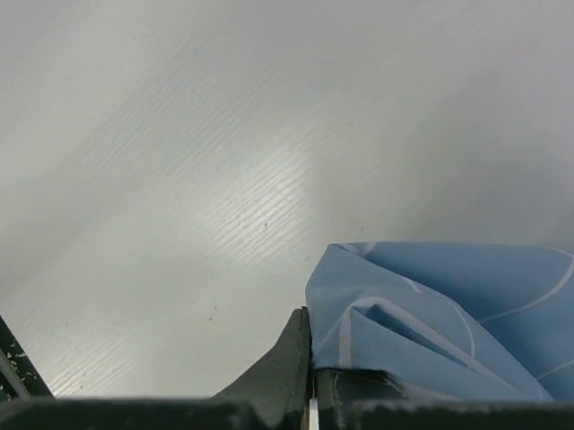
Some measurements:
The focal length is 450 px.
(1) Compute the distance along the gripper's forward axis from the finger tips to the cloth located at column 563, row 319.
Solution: About 0.074 m
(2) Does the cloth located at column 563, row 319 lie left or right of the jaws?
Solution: Right
